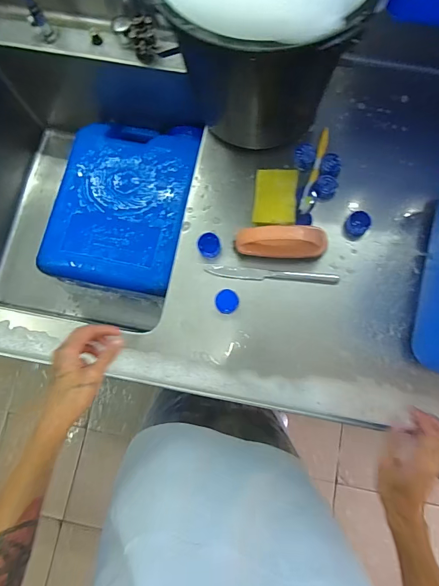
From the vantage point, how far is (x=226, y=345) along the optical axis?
633mm

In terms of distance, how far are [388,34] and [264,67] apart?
32.3 centimetres

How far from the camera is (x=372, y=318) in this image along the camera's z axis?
0.62 m

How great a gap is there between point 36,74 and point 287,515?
1.04m

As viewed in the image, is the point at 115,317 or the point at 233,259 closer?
the point at 233,259

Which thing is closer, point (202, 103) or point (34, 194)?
point (202, 103)

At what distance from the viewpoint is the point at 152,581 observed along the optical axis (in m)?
0.28

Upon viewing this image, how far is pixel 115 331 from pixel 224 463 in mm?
225

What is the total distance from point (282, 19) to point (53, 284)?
0.78 metres

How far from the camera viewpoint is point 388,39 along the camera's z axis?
665 mm

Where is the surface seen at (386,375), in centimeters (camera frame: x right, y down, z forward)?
(26.8, 13.1, 60.5)

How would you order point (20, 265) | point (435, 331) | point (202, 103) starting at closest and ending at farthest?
point (435, 331) → point (202, 103) → point (20, 265)

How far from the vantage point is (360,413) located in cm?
58.8

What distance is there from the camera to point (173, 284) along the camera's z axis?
0.64m

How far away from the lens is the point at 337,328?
2.027 feet

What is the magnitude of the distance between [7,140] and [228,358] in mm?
756

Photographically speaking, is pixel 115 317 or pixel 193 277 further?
pixel 115 317

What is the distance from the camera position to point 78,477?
133.7 centimetres

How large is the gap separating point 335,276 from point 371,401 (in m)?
0.20

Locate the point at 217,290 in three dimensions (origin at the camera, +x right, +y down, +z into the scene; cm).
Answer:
(-0.3, -0.6, 63.8)

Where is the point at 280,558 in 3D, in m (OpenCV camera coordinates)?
(0.055, 0.238, 0.355)

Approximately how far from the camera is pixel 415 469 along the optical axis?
0.48m

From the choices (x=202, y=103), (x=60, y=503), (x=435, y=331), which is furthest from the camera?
(x=60, y=503)
